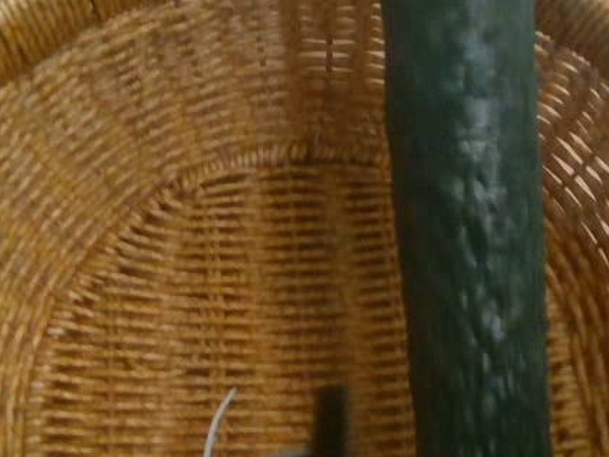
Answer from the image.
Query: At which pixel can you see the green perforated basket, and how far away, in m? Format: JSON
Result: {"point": null, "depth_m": null}
